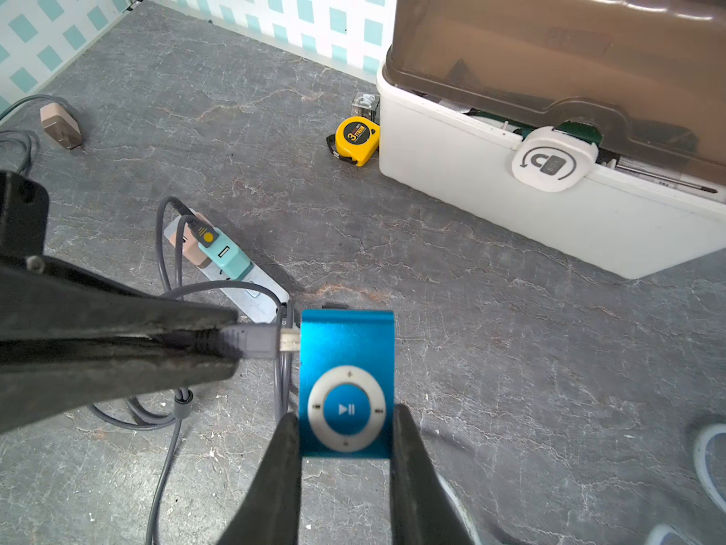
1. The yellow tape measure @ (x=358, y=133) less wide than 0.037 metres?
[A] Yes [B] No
B
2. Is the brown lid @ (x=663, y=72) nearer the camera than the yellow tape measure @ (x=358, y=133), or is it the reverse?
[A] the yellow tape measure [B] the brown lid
B
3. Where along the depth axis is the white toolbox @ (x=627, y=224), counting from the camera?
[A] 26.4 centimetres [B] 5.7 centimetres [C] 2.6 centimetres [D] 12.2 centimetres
A
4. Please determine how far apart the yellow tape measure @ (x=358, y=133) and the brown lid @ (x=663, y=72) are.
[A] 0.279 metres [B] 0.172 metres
A
